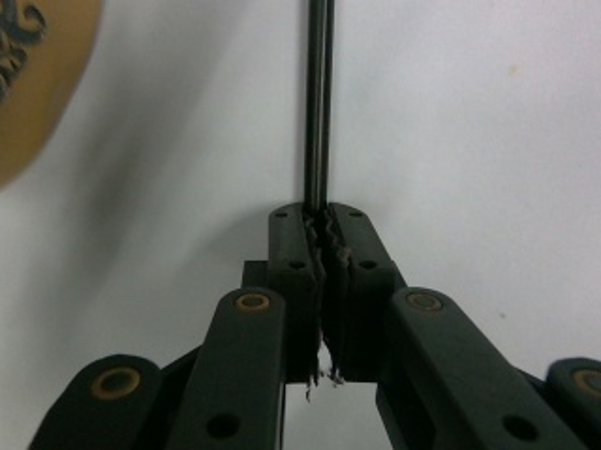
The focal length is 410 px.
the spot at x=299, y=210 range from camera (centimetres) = 10
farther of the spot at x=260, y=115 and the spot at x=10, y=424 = spot at x=10, y=424
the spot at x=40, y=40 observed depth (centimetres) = 7
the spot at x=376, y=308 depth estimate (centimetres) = 8
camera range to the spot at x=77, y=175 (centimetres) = 10
